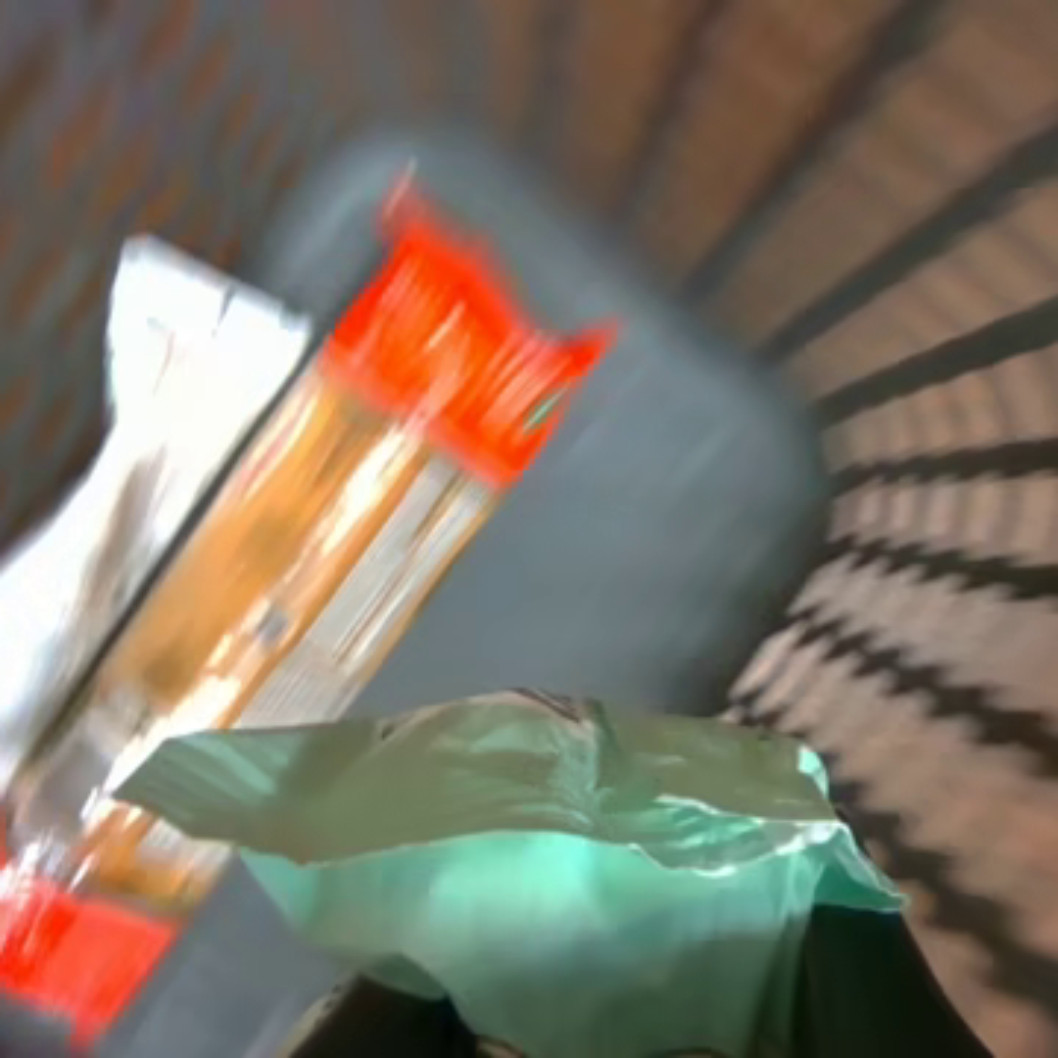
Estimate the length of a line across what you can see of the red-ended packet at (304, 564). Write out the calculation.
Physical size ≈ 28.4 cm
Edge pixels: (15, 994), (495, 283)
Apparent size = sqrt((495 - 15)^2 + (994 - 283)^2) = 858 px
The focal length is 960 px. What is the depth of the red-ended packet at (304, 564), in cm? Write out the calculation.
Depth = focal length * physical size / apparent size = 960 * 28.4 / 858 = 31.8 cm
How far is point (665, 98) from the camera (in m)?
0.255
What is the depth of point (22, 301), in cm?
25.4
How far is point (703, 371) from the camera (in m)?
0.360
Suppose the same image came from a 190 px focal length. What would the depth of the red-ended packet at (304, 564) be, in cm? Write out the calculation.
Depth = focal length * physical size / apparent size = 190 * 28.4 / 858 = 6.3 cm
